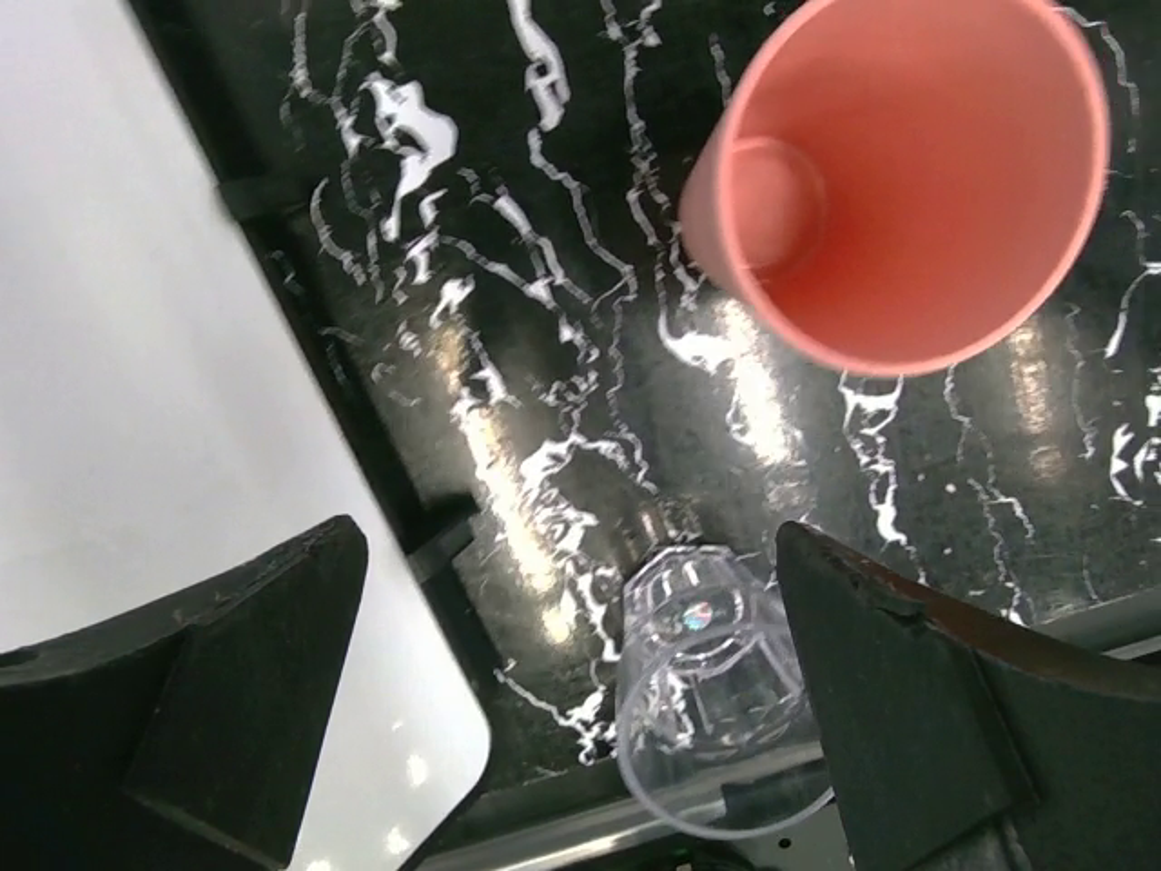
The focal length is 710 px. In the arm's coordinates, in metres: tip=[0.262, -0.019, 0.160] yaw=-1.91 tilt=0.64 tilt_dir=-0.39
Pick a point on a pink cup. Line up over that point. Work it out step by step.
Pink cup: pixel (906, 182)
Going straight down, the gripper lands at: (565, 409)
Offset right in the picture ≈ 0.104 m
Offset up in the picture ≈ 0.083 m
Picture right, in the arm's axes = (cos(yaw), sin(yaw)) = (cos(-1.91), sin(-1.91)) = (-0.333, -0.943)
Picture up, in the arm's axes = (-sin(yaw), cos(yaw)) = (0.943, -0.333)
Move = offset right × picture right + offset up × picture up = 0.104 × (-0.333, -0.943) + 0.083 × (0.943, -0.333) = (0.044, -0.126) m
Target = tip + move = (0.262, -0.019) + (0.044, -0.126) = (0.306, -0.145) m
Length of the move = √(0.044² + (-0.126)²) = 0.133 m
Lined up before the move (within 0.02 m)? 0.133 ≥ 0.02, so no
